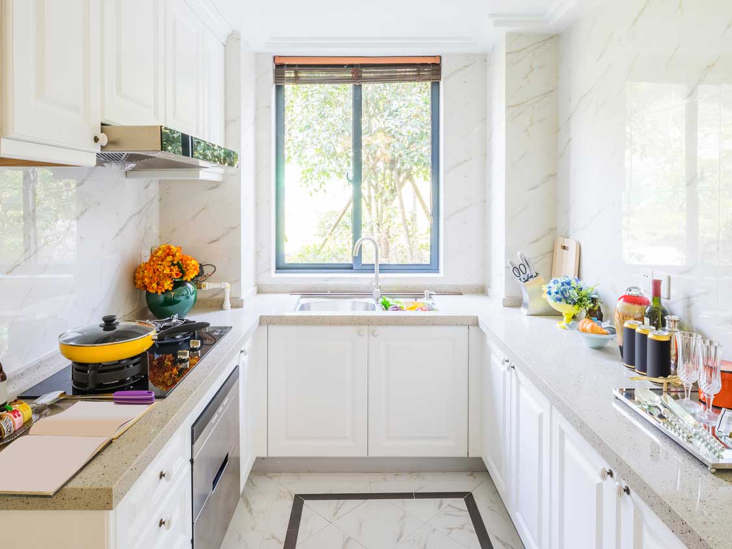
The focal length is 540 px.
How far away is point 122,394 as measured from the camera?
1.57 meters

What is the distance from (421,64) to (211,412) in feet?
8.43

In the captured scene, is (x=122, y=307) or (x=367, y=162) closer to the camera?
(x=122, y=307)

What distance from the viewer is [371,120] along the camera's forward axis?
359cm

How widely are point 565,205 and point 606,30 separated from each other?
34.4 inches

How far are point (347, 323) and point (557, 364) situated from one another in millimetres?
1108

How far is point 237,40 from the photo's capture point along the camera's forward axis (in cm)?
300

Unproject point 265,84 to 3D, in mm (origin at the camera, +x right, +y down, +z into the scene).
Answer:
(-637, -1196, 3417)

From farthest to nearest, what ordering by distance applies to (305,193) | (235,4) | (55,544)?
1. (305,193)
2. (235,4)
3. (55,544)

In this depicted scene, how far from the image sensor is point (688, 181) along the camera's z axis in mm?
1897

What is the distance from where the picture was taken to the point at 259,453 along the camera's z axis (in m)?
2.77

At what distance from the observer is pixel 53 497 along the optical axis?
3.58 ft

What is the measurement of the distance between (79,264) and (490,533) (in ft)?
6.70

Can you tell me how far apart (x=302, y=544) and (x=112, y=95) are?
1.86 m

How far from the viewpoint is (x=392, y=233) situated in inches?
144

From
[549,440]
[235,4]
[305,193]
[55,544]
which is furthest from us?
[305,193]

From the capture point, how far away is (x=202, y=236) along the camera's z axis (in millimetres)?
3060

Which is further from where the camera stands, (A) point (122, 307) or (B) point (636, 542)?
(A) point (122, 307)

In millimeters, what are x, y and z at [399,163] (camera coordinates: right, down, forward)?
(218, -733, 3604)

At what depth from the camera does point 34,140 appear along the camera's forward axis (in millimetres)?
1253

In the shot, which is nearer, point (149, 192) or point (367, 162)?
point (149, 192)

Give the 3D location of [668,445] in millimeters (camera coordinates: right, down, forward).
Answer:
(720, 407, 1316)

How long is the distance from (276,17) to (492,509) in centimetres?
267
